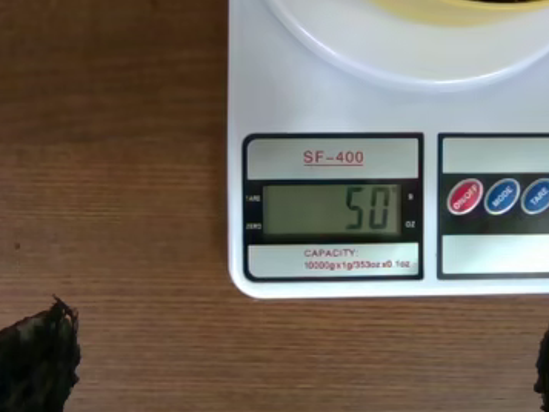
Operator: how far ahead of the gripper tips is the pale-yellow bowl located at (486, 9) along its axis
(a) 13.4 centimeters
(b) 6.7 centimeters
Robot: (b) 6.7 centimeters
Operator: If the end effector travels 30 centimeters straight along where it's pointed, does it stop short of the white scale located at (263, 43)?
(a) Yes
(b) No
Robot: (b) No
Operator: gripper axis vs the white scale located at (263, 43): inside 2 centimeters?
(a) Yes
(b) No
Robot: (b) No
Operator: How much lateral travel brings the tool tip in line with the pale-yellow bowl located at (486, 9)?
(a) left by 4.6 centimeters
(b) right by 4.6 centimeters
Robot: (b) right by 4.6 centimeters
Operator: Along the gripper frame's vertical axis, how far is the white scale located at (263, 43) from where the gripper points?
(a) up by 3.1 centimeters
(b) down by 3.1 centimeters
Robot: (a) up by 3.1 centimeters
